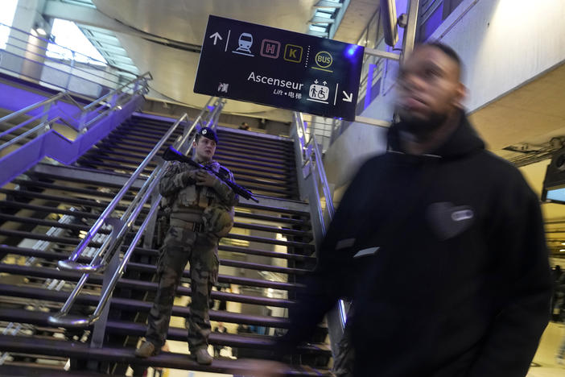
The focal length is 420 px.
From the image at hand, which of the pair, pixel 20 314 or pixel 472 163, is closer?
pixel 472 163

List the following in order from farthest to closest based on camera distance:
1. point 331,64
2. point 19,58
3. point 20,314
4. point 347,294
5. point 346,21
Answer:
point 346,21 → point 19,58 → point 331,64 → point 20,314 → point 347,294

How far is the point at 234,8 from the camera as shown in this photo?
1293cm

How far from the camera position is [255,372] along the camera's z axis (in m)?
1.13

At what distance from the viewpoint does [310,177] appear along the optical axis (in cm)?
735

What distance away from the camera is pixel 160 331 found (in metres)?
3.53

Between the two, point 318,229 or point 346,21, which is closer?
point 318,229

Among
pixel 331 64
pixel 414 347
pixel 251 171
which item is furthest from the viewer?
pixel 251 171

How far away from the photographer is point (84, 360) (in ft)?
11.9

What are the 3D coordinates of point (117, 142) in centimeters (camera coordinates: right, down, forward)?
(-357, -100, 901)

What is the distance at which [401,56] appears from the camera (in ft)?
12.7

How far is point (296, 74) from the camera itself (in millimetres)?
4910

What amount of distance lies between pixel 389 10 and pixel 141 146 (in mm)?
6642

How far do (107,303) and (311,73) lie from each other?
3249 mm

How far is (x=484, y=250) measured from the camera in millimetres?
896

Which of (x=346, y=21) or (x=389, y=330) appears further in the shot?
(x=346, y=21)

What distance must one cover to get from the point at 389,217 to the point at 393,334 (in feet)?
0.89

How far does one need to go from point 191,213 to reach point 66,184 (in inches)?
164

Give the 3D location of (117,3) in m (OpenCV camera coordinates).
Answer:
(-5.42, -6.08, 13.77)

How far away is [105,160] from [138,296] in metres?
4.32

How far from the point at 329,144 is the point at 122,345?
8.24 m

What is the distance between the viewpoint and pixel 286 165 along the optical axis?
948 centimetres

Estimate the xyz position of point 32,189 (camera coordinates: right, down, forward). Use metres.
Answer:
(-3.75, 0.02, 6.27)
